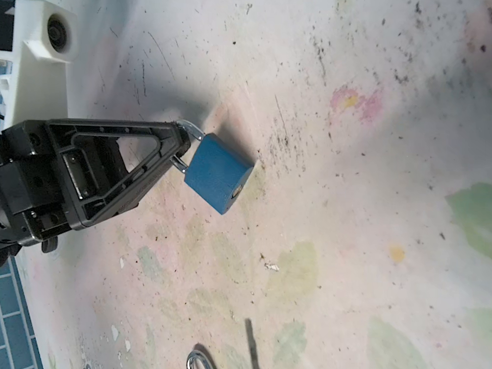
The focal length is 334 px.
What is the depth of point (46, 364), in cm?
71.9
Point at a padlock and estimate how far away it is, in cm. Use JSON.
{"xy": [218, 172], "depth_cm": 21.2}
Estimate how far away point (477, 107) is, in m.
0.129
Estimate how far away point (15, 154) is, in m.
0.186
